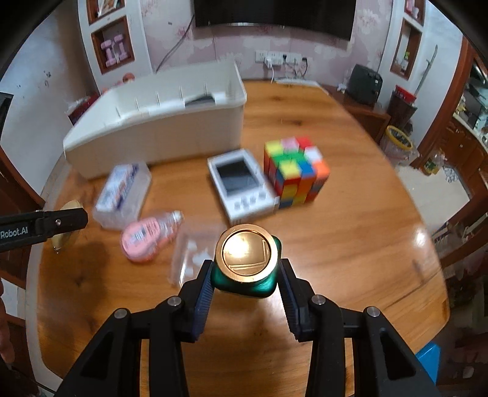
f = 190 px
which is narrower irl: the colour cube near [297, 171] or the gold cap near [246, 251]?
the gold cap
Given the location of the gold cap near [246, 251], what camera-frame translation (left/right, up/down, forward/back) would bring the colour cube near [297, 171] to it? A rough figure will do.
left: 5 centimeters / down: 6 centimeters / back: 8 centimeters
